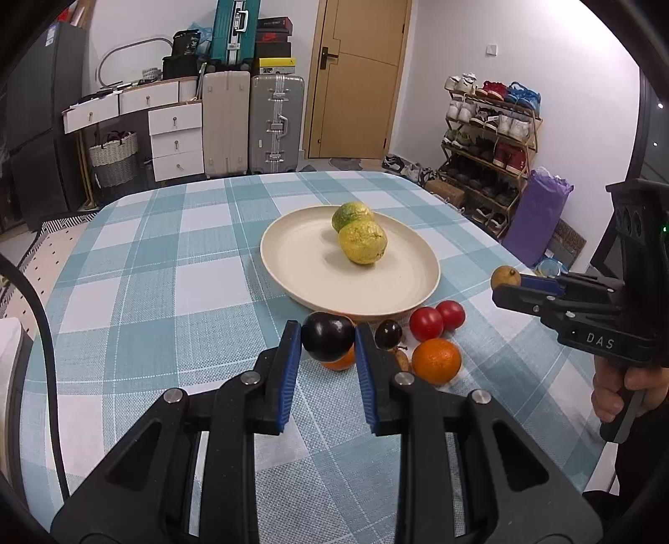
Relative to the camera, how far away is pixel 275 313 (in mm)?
227

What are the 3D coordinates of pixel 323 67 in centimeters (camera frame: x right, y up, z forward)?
(-2.9, 165.6, 173.3)

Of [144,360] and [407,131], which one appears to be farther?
[407,131]

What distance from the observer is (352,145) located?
2.342 m

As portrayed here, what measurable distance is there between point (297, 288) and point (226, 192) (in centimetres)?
27.5

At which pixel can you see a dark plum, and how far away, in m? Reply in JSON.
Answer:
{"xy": [328, 343], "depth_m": 0.116}

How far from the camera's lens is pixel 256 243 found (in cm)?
30.9

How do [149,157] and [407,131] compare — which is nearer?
[149,157]

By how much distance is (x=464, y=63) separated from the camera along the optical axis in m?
1.378

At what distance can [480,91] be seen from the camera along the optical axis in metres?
1.153

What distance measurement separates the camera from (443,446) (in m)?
0.047

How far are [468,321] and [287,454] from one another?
217 millimetres

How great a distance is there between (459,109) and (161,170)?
79.60 inches

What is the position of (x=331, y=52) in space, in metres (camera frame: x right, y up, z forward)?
(0.039, 1.784, 1.664)

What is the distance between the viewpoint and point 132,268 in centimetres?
24.3

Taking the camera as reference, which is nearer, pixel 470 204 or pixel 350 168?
pixel 470 204

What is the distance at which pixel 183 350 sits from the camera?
179 mm

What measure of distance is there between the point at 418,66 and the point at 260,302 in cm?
266.9

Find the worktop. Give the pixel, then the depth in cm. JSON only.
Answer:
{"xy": [146, 292], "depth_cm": 21.9}
